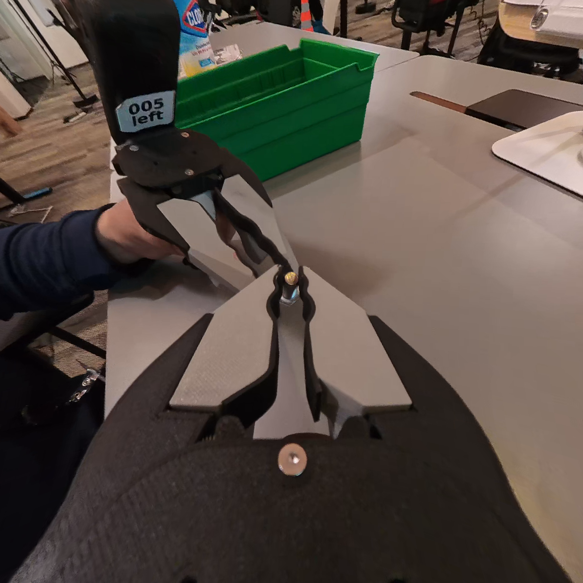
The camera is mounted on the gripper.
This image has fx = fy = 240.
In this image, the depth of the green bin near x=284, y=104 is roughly 11.8 inches.
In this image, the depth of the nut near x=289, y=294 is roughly 5.9 inches.
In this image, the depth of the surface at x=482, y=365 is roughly 7.1 inches.
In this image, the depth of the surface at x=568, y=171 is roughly 10.9 inches.
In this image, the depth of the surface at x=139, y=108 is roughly 6.4 inches.
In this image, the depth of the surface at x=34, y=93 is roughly 174.3 inches.
